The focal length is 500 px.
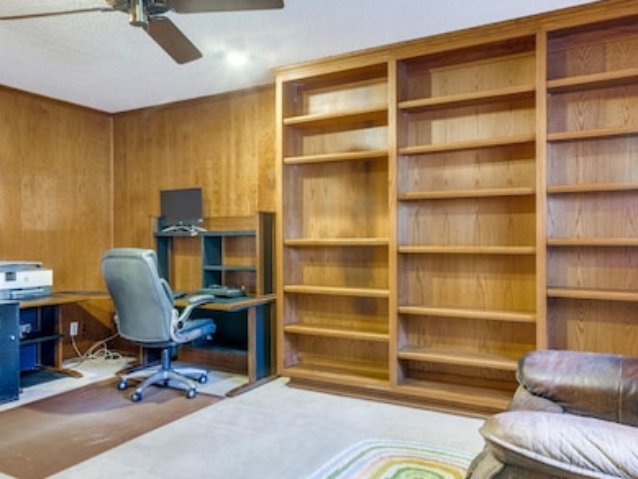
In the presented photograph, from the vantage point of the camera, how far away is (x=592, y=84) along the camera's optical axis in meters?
3.03

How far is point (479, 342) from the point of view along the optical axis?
3459mm

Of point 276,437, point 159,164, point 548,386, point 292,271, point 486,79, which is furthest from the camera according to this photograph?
point 159,164

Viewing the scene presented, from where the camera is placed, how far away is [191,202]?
4.40 metres

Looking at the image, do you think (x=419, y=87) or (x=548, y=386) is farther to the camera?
(x=419, y=87)

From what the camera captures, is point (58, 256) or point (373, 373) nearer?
point (373, 373)

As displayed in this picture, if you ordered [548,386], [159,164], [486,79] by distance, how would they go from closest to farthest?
[548,386] < [486,79] < [159,164]

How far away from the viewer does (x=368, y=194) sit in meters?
3.84

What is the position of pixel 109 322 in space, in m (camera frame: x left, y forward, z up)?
(2.05, 4.82, -0.81)

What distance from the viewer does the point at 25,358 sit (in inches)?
165

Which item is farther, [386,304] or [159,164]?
[159,164]

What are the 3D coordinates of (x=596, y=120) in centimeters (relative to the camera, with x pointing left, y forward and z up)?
(-167, 310, 72)

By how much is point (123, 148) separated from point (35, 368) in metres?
2.20

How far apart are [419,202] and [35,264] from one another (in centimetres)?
303

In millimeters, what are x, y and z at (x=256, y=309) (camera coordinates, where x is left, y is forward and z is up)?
(481, 3826, -532)

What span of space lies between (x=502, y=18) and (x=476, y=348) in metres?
2.09

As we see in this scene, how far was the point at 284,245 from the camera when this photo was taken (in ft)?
12.8

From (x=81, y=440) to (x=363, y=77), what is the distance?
3046 mm

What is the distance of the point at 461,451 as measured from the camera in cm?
261

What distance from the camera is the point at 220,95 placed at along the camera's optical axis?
4.41 metres

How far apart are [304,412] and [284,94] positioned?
2.34m

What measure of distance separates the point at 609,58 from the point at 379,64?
1.39 metres

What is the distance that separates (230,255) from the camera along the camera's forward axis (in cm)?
441
